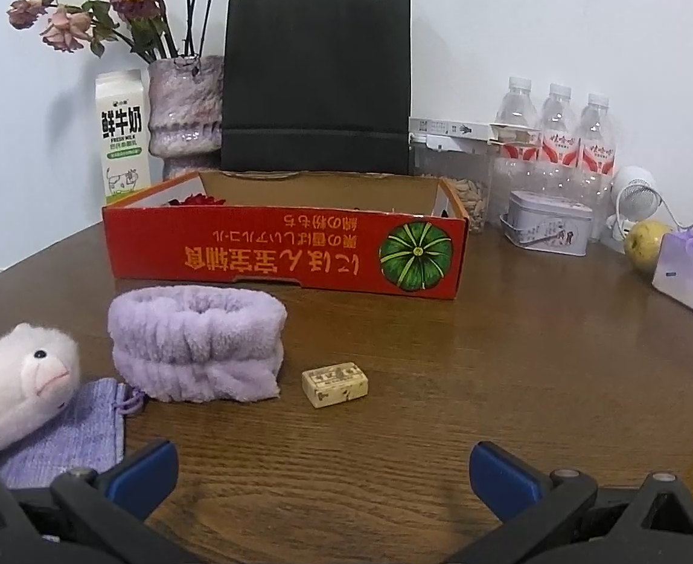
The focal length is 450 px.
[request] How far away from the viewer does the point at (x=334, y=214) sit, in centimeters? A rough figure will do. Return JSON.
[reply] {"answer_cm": 35}
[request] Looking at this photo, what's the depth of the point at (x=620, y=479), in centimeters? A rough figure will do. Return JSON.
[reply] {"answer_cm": 18}
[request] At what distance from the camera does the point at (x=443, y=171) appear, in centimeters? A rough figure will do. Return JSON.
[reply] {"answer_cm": 57}
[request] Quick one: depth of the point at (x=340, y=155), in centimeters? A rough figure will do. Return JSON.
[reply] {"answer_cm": 56}
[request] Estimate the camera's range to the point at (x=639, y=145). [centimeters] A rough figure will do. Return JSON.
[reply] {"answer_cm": 58}
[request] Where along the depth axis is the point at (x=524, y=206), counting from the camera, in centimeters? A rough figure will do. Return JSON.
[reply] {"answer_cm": 52}
